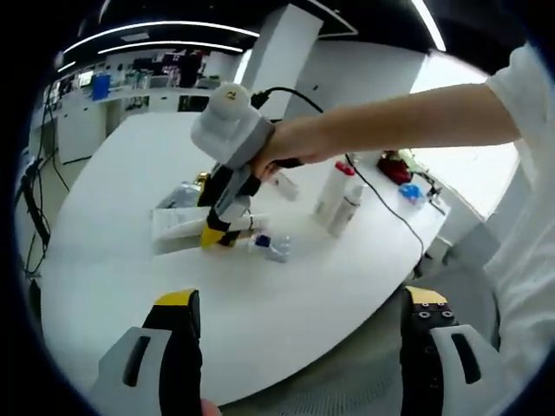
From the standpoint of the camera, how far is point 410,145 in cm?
14.1

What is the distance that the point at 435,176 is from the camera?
1723mm

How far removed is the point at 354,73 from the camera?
2167 mm

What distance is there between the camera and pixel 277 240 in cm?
30.1

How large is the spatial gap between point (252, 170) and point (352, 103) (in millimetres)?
2876

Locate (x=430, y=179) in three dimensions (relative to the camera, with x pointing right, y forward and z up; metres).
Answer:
(1.129, 1.207, 0.281)

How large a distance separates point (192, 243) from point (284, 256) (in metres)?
0.141

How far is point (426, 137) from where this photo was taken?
0.127 m

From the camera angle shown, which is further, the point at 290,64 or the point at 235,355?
the point at 290,64

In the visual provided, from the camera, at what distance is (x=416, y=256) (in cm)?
40.8

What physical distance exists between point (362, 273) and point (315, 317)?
13.5 cm

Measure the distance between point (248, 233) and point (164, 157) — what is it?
33.4 cm

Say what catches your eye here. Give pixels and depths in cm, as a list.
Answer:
- white tube (178, 227): 21.6 cm
- blue label (264, 242): 28.3 cm
- table (287, 303): 21.6 cm

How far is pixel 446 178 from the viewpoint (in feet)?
5.386

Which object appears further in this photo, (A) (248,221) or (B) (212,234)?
(A) (248,221)

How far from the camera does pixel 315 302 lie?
230 mm

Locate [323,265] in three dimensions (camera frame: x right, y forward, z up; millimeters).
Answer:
(48, 290, -85)

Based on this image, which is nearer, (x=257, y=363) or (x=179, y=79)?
(x=257, y=363)
